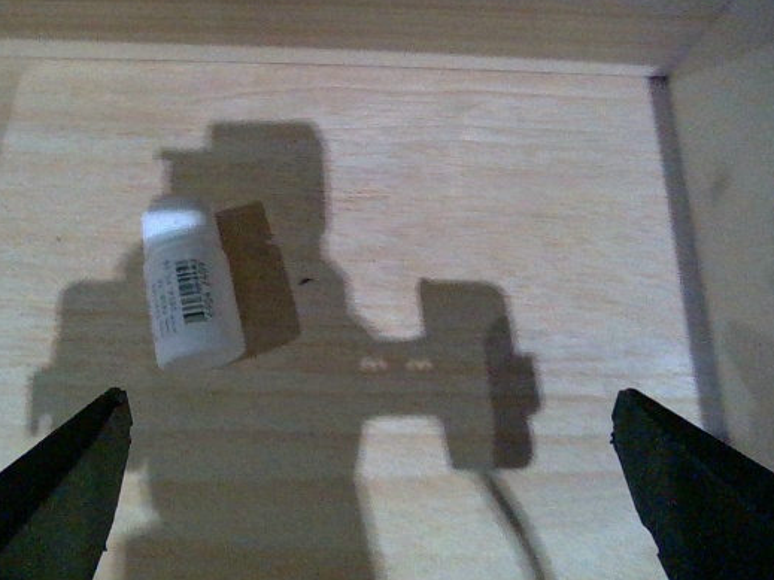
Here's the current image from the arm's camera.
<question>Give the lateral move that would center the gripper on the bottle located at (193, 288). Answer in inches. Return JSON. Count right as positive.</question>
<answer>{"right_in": -2.0}</answer>
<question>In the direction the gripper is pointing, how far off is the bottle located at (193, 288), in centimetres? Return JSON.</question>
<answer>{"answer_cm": 9.3}</answer>
